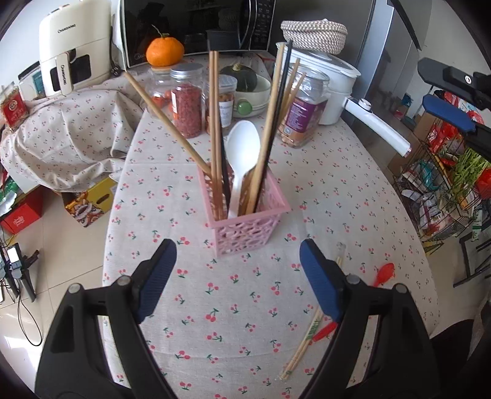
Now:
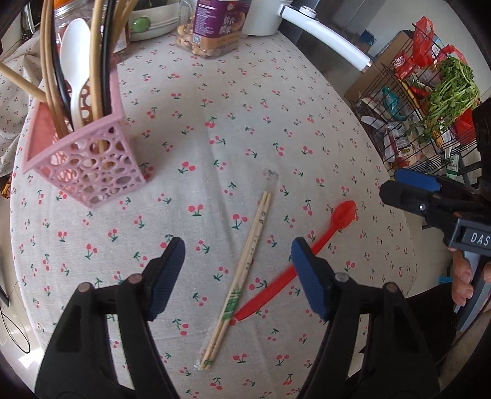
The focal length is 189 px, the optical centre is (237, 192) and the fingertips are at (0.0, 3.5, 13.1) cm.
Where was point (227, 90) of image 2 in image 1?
[311, 179]
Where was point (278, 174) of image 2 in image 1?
[346, 245]
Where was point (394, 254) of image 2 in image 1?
[420, 302]
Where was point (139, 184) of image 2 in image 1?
[259, 246]
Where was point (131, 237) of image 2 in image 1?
[250, 281]
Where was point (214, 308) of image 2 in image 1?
[301, 332]
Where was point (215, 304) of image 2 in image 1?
[302, 329]
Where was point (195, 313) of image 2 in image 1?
[287, 335]
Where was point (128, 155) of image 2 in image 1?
[271, 228]
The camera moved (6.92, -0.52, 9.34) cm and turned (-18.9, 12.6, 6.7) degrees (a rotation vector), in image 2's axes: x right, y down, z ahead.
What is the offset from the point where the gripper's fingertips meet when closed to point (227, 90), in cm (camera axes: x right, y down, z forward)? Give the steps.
Match in image 1: (311, 179)
Lens distortion: too large to triangulate
Depth ≈ 23.5 cm
Right of the camera ≈ -1.3 cm
Down from the camera ≈ -14.2 cm
Offset = (right, down, depth) − fingertips = (-1.3, -14.2, 23.5) − (0.0, 3.5, 13.1) = (-1.3, -17.7, 10.4) cm
Is that point where the fingertips would close? no
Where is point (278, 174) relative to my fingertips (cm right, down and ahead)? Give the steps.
Match in image 1: (346, 245)
Lens distortion: too large to triangulate
Depth ≈ 20.6 cm
Right of the camera = (x − centre x) × depth / focal length = (278 − 237) × 20.6 / 189 = 4.5 cm
Down from the camera = (y − centre y) × depth / focal length = (174 − 192) × 20.6 / 189 = -2.0 cm
Offset = (right, down, depth) − fingertips = (4.5, -2.0, 20.6) − (0.0, 3.5, 13.1) = (4.5, -5.5, 7.5) cm
Is that point where the fingertips would close? no
